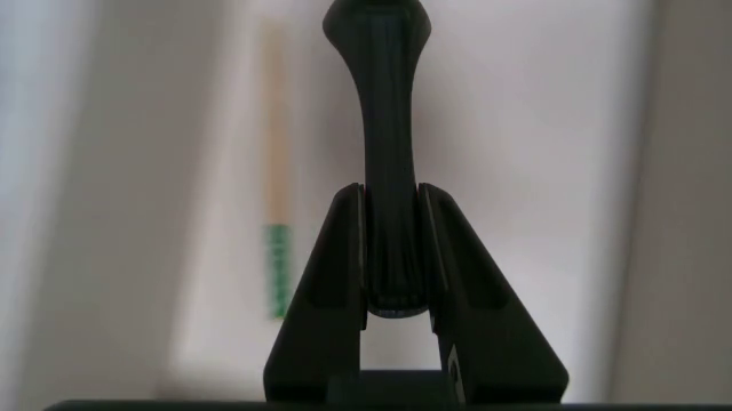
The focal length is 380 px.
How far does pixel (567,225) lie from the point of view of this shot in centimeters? 26.5 centimetres.
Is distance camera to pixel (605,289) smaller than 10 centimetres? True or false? False.
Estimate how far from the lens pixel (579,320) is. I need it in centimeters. 26.5 centimetres.
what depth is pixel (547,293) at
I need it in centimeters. 26.7 centimetres.
